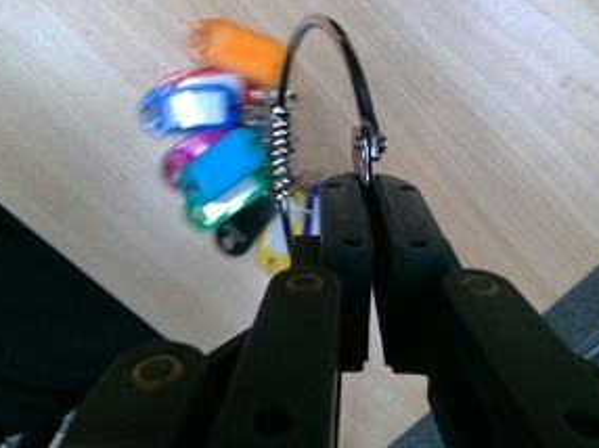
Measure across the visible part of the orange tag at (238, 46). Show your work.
Actual size ≈ 2.1 cm
Edge pixels: (229, 70), (246, 27)
Size in pixels = sqrt((246 - 229)^2 + (70 - 27)^2) = 46 px
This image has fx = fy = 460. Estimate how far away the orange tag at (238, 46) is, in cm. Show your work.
Distance = focal length * actual size / size in pixels = 460 * 2.1 / 46 = 21.0 cm
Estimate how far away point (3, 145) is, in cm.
21.9
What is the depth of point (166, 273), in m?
0.24
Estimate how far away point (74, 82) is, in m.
0.21
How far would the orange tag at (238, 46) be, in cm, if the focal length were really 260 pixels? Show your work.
Distance = focal length * actual size / size in pixels = 260 * 2.1 / 46 = 11.9 cm
